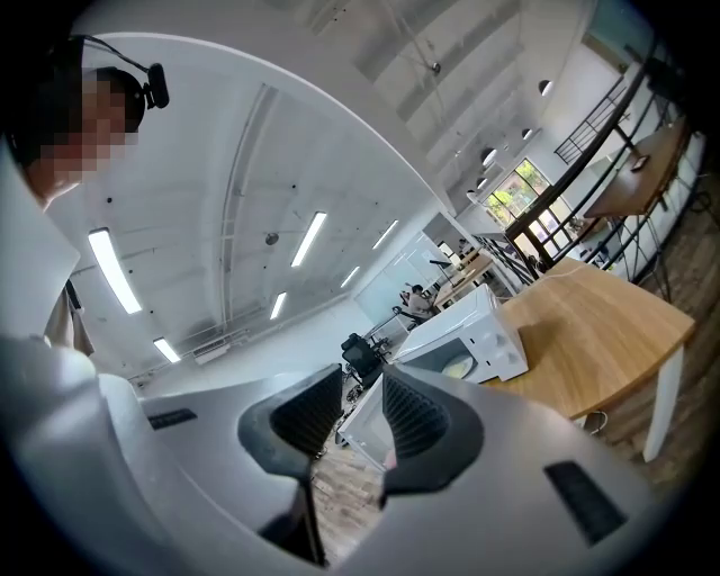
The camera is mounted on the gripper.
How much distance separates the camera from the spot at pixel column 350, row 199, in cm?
390.0
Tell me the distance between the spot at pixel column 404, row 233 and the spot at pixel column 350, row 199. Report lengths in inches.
99.3
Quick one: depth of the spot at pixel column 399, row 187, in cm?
472.0
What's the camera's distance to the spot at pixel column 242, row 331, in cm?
421.1
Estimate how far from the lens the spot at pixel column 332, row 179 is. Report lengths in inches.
117.6
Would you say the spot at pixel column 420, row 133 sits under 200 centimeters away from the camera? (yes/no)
no
